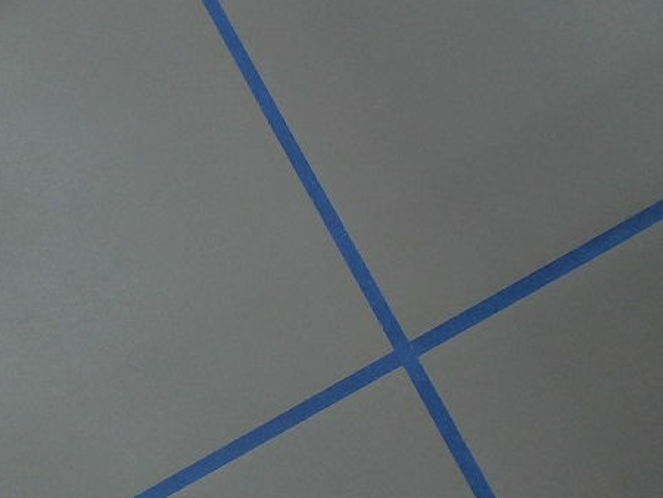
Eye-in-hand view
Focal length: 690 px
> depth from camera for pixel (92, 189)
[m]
About 0.469 metres
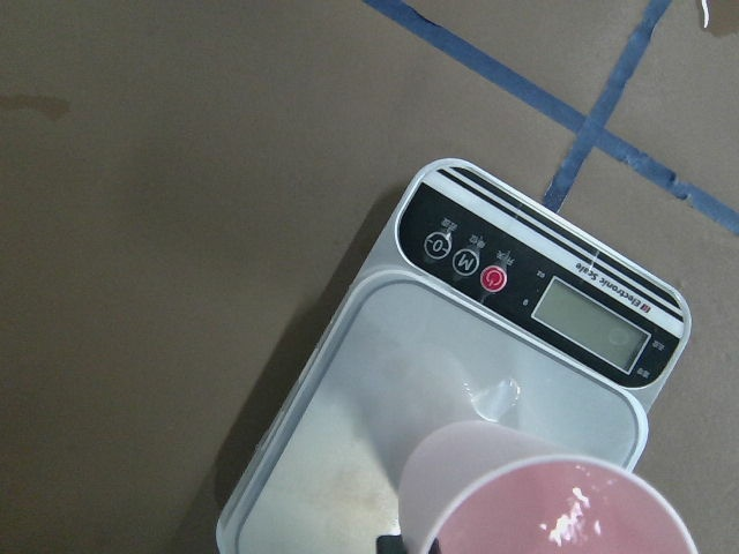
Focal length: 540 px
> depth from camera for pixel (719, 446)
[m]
About 0.275 metres
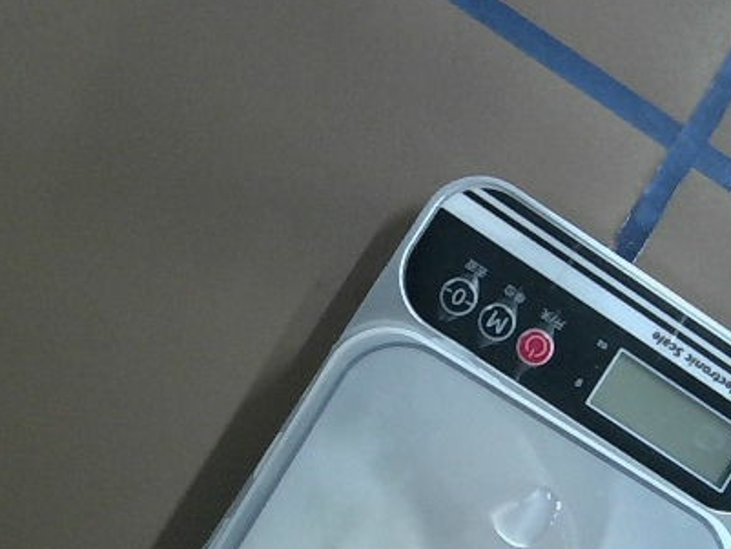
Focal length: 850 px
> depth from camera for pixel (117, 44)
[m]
About 0.282 metres
